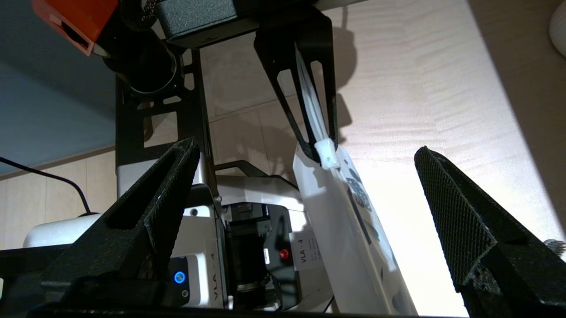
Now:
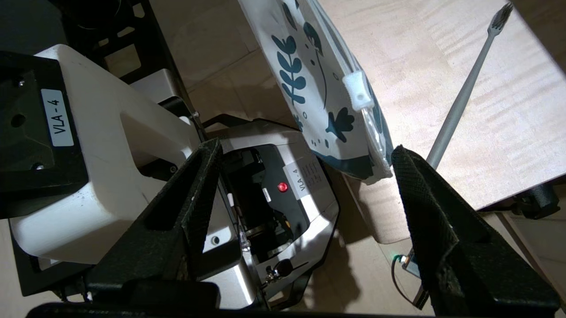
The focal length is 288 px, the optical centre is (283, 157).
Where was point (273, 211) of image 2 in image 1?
[268, 274]
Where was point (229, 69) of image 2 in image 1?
[261, 107]
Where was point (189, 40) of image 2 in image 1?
[230, 69]
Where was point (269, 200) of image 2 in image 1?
[267, 262]
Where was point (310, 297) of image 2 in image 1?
out of view
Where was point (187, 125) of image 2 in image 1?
[206, 220]
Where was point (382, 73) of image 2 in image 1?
[413, 264]
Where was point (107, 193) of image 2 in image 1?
out of view
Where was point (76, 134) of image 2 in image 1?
out of view
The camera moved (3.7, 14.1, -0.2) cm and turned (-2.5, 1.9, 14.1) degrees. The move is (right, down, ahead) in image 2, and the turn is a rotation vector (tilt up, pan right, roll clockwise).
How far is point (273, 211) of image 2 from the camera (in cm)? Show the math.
Same point in image 1: (268, 274)
Lens distortion: small
Without the rotation = (268, 274) rotated by (2.5, -1.9, -14.1) degrees = (286, 261)
Disparity in y = 261 - 211 = 50 px
Pixels from centre = 261 - 157 = 104 px
Depth = (focal length * move down - pixels from centre * move ahead) / disparity = (288 * 14.1 - 104 * (-0.2)) / 50 = (4060.8 - (-20.8)) / 50 = 4081.6 / 50 = 81.6 cm
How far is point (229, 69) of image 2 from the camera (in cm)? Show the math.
Same point in image 1: (261, 107)
Lens distortion: small
Without the rotation = (261, 107) rotated by (2.5, -1.9, -14.1) degrees = (238, 102)
Disparity in y = 102 - 69 = 33 px
Pixels from centre = 102 - 157 = -55 px
Depth = (focal length * move down - pixels from centre * move ahead) / disparity = (288 * 14.1 - (-55) * (-0.2)) / 33 = (4060.8 - 11) / 33 = 4049.8 / 33 = 122.7 cm
